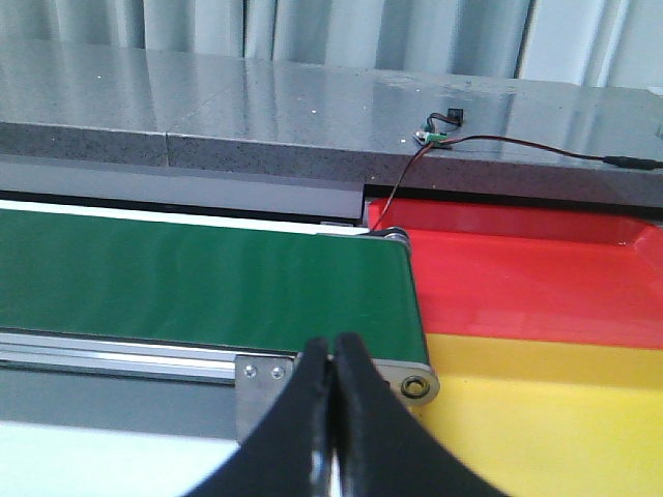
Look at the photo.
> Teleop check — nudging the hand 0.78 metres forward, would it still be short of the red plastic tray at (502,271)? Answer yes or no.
No
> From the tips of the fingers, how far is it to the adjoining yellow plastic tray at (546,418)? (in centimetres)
28.5 centimetres
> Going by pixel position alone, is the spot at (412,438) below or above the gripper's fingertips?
Below
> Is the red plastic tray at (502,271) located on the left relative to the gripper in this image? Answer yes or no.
No
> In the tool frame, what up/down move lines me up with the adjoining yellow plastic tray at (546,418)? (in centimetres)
Down by 16.5 centimetres
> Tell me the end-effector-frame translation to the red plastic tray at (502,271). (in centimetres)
Right by 17.4 centimetres, down by 14.8 centimetres, forward by 38.4 centimetres
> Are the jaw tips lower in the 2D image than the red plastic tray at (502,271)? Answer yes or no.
Yes
